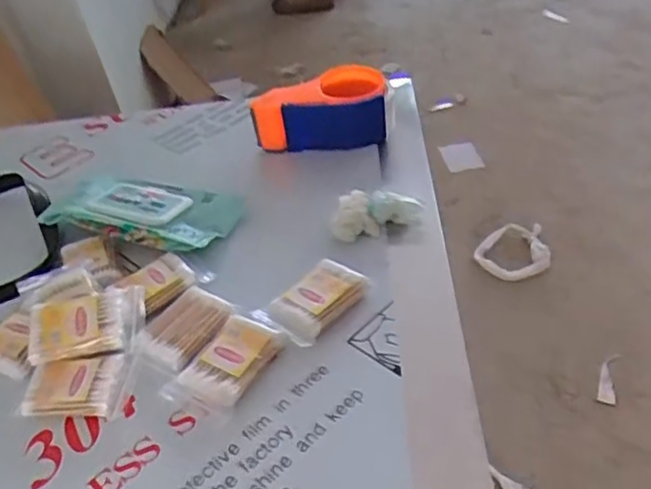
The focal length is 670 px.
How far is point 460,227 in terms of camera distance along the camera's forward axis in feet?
4.83

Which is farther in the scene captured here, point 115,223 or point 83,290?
point 115,223

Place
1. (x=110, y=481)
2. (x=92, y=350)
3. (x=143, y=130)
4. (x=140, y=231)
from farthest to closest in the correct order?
1. (x=143, y=130)
2. (x=140, y=231)
3. (x=92, y=350)
4. (x=110, y=481)

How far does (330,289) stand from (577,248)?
2.911 feet

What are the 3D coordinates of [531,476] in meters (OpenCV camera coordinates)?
(0.287, 0.323, 0.932)

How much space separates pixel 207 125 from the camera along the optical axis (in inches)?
33.59

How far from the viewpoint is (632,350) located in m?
1.07

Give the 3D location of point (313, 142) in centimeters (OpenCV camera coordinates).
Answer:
(-1.4, -11.6, 76.1)

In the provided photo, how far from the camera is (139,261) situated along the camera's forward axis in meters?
0.66

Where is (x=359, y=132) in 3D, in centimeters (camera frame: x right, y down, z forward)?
(3.9, -12.8, 76.0)

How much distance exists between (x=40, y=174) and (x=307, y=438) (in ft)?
1.75

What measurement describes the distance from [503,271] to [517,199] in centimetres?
26.3

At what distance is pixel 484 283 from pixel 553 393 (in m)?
0.27

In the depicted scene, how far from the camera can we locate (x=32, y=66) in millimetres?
1411

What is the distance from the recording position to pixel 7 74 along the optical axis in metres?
1.26

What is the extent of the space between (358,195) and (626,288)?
2.686 ft

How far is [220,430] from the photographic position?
1.609 ft

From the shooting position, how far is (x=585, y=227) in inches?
53.66

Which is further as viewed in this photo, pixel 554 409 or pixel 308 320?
pixel 554 409

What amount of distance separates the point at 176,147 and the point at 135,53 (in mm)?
1001

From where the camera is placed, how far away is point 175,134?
0.85m

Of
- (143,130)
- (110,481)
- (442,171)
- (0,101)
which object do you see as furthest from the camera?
(442,171)
